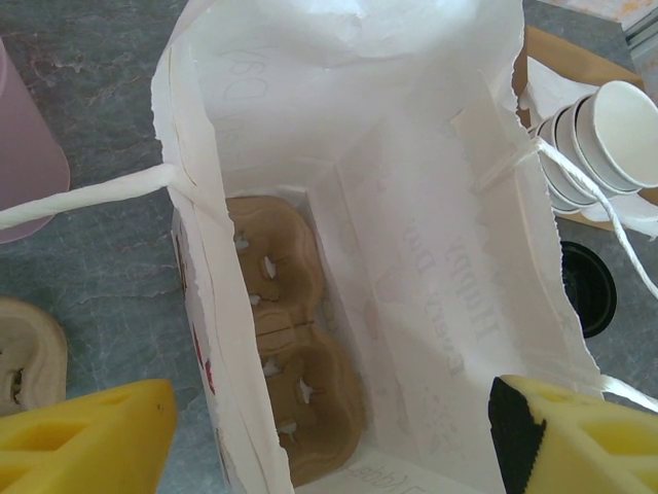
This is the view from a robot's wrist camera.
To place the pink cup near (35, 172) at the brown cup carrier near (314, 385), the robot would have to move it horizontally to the right in the image.
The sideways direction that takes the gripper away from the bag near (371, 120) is left.
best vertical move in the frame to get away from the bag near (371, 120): down
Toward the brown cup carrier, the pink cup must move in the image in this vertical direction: down.
